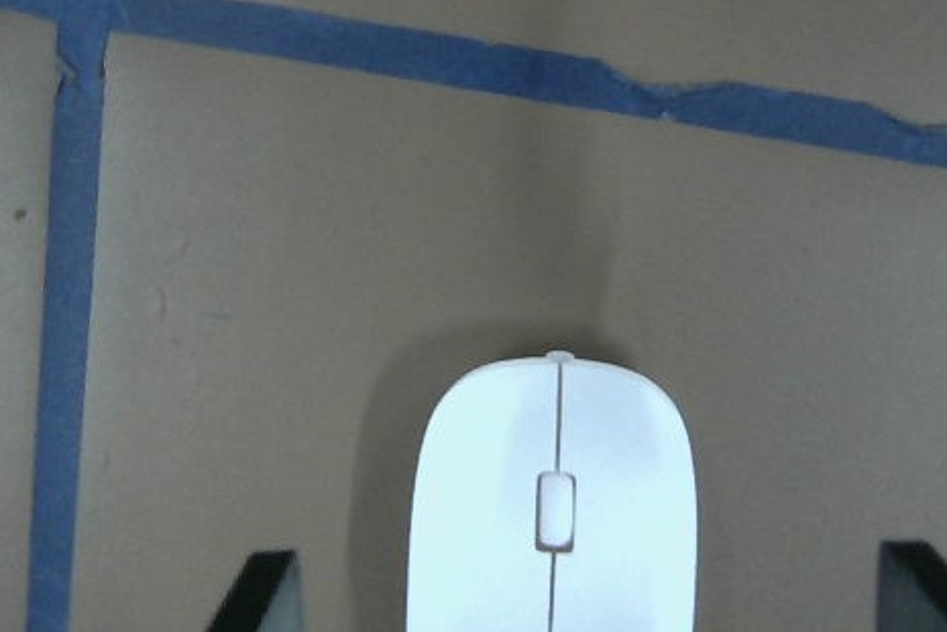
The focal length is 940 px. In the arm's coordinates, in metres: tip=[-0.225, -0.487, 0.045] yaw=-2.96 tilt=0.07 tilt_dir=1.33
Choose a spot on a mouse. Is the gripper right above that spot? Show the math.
Mouse: pixel (552, 516)
Where the gripper would land: (580, 511)
Error right in the image ~ -0.006 m
Error up in the image ~ -0.001 m
Image right, in the arm's axes = (cos(yaw), sin(yaw)) = (cos(-2.96), sin(-2.96)) = (-0.984, -0.181)
Image up, in the arm's axes = (-sin(yaw), cos(yaw)) = (0.181, -0.984)
Move = error right * image right + error up * image up = -0.006 * (-0.984, -0.181) + (-0.001) * (0.181, -0.984) = (0.006, 0.002) m
Goal = tip + move = (-0.225, -0.487) + (0.006, 0.002) = (-0.219, -0.485) m
Distance to move = sqrt(0.006**2 + 0.002**2) = 0.006 m
Lined up (within 0.02 m)? 0.006 < 0.02, so yes
